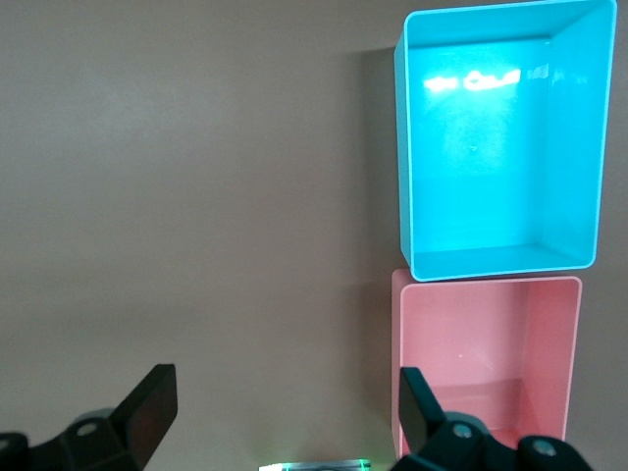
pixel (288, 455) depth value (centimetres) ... 62.2
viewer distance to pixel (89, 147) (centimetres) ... 50.5
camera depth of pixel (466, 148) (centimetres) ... 51.8
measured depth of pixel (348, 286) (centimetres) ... 55.2
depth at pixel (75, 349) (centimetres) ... 57.3
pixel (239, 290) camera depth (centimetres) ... 55.2
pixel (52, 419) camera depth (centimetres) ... 59.8
